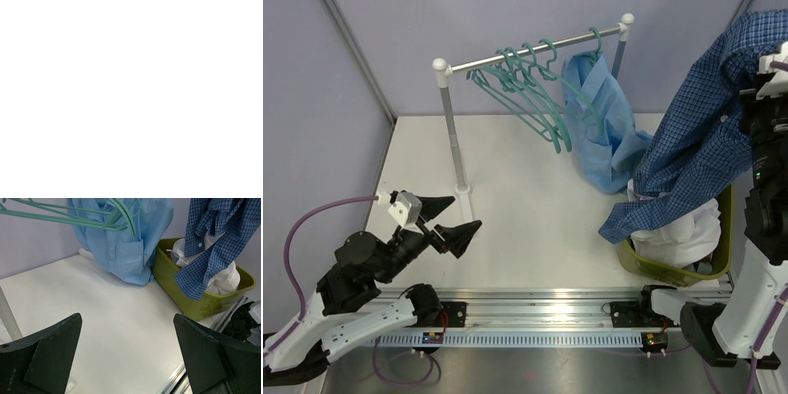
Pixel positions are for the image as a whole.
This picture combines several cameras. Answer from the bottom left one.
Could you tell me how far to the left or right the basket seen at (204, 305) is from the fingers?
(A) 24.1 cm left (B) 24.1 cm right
(B) 24.1 cm right
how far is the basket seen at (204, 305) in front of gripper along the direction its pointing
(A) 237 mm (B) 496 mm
(A) 237 mm
